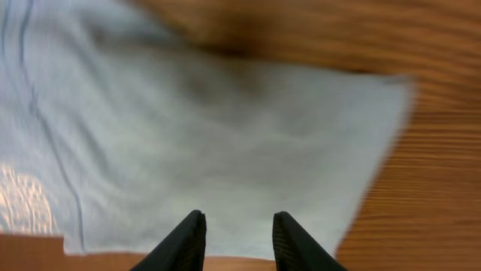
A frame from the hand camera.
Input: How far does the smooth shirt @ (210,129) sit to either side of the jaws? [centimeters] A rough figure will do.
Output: 2 cm to the left
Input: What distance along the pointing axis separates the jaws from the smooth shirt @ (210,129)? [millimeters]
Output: 75 mm
